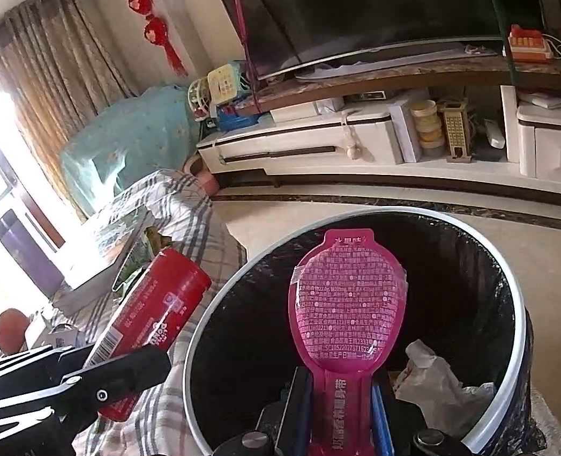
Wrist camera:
how far away is the point at 423,184 from the camera in this shot
Report lengths in inches. 42.2 inches.
Tell me the distance from the viewpoint to the point at 522,397. Report lengths in inches. 4.1 inches.
The point at 300,108 is how far from the point at 506,41? Report lengths in inches. 31.9 inches.
